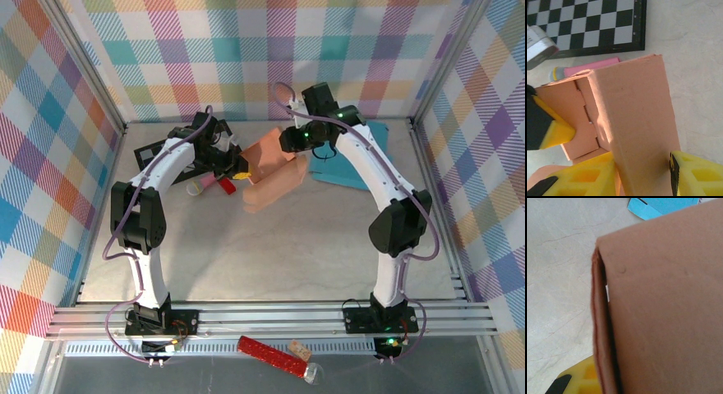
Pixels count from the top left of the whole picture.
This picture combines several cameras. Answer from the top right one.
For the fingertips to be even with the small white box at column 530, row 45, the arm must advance 0.09 meters.
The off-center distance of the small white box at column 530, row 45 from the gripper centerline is 0.11 meters to the left.
